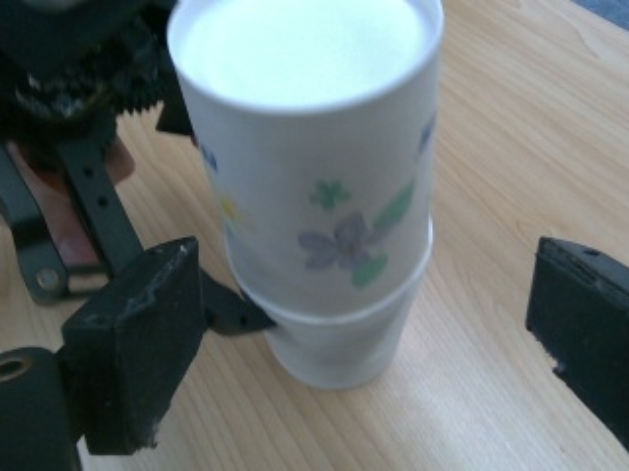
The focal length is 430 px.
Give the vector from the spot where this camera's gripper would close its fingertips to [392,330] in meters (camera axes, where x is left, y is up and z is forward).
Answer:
(-0.019, -0.032, 0.061)

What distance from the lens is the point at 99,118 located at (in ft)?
0.466

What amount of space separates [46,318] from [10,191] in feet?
0.558

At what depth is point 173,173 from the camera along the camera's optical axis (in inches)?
12.10

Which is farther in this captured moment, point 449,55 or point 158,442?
point 449,55

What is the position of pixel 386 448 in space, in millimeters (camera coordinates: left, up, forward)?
(-35, -104, 207)

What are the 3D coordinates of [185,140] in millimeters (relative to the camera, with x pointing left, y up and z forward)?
(96, 72, 323)

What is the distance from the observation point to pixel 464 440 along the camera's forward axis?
0.205 m

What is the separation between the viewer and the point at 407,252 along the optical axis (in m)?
0.122

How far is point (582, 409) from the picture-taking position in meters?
0.207

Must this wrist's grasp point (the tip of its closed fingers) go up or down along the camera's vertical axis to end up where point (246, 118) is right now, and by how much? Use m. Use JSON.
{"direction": "up", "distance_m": 0.028}

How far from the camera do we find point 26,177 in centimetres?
13.1

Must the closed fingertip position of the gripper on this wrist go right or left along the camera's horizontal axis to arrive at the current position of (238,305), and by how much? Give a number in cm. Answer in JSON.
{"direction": "left", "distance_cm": 3.7}

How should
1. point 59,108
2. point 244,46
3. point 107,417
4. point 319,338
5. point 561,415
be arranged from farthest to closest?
1. point 561,415
2. point 319,338
3. point 59,108
4. point 244,46
5. point 107,417

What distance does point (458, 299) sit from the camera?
24.2 centimetres

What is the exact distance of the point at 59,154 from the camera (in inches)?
5.11

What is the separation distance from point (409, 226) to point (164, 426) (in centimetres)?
17.9

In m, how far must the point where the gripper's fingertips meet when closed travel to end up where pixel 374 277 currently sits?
0.012

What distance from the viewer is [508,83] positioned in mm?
328

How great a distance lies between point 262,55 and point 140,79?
0.280 feet

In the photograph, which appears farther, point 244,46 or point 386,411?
point 386,411

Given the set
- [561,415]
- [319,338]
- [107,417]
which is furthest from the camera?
[561,415]

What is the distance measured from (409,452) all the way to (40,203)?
0.616 ft

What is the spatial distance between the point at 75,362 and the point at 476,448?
19.8cm

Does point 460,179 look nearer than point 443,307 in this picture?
No

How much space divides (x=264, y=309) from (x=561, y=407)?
16.7cm

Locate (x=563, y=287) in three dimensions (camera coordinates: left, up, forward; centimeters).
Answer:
(-4.8, -1.0, 8.1)
